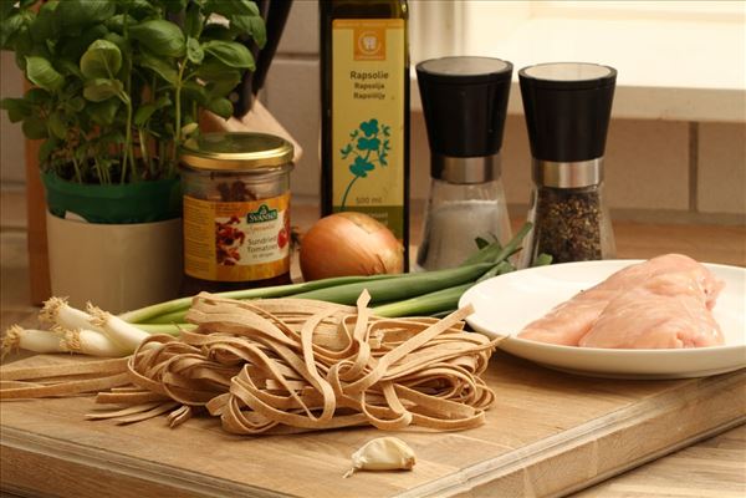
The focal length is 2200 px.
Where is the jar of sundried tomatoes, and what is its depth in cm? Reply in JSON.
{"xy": [235, 211], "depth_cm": 137.1}
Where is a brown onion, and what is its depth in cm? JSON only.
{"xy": [349, 248], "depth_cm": 142.5}
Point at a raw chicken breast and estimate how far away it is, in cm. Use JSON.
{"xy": [606, 291], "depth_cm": 132.4}
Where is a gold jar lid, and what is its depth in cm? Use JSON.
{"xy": [236, 151], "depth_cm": 138.3}
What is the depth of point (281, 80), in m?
1.726
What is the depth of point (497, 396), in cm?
125.7
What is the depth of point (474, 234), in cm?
148.2
